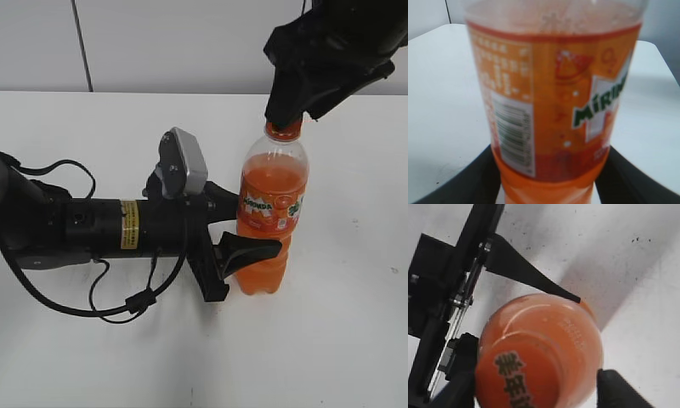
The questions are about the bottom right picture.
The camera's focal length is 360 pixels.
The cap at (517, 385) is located 0.9 cm from the end effector's fingertips.
